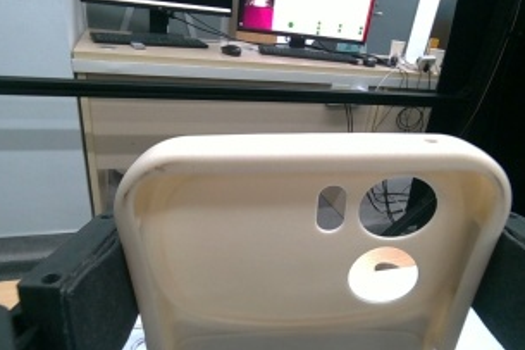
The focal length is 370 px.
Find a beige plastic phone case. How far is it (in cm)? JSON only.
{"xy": [272, 333], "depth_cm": 8.8}
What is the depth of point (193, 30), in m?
1.814
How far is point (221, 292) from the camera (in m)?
0.083
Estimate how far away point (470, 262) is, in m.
0.081
